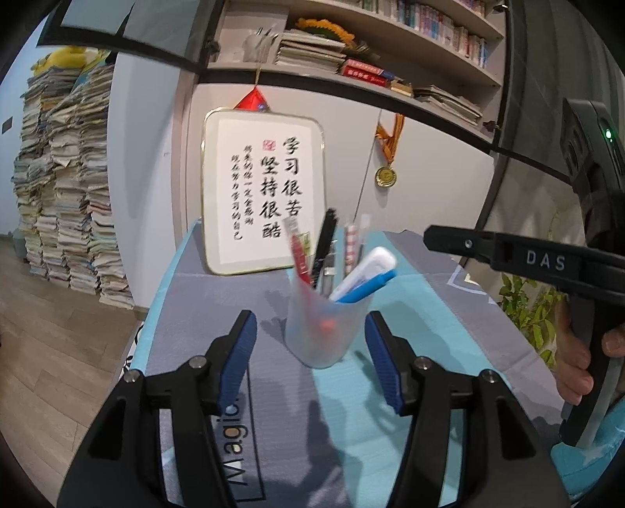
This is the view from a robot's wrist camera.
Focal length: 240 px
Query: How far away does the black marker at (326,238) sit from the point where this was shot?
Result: About 22.1 centimetres
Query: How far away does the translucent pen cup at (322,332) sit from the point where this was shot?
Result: About 19.6 centimetres
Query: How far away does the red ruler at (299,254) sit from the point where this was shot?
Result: About 19.1 centimetres
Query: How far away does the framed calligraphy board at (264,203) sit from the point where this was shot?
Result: About 33.5 centimetres
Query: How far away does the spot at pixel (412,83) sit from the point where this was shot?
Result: About 73.6 centimetres
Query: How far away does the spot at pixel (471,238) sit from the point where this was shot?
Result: About 12.4 centimetres
